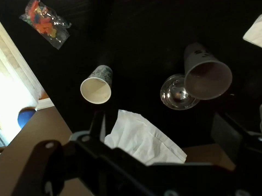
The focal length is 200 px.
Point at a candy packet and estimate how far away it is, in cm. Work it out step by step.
Position in the image: (44, 24)
Edge pixels: (38, 32), (55, 11)
Apparent size = sqrt((55 - 38)^2 + (32 - 11)^2) = 27 px
Actual size: about 8.0 cm
Depth = focal length * actual size / apparent size = 200 * 8.0 / 27 = 59.3 cm
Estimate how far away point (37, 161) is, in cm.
9.5
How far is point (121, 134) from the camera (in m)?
0.461
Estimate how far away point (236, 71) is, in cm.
59.2
